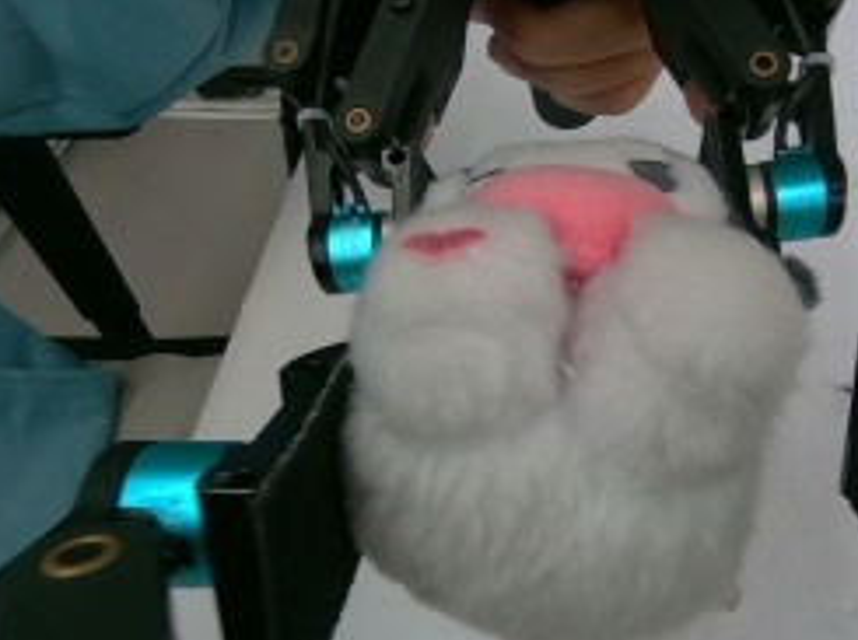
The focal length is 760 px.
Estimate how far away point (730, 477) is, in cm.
7.3
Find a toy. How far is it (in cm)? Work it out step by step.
Pixel: (565, 449)
Edge pixels: (351, 332), (763, 444)
Size in pixels = sqrt((763 - 351)**2 + (444 - 332)**2) = 427 px
True size ~ 4.2 cm
Depth = focal length * true size / size in pixels = 760 * 4.2 / 427 = 7.5 cm
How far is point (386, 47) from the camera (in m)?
0.143
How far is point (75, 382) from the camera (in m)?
0.491
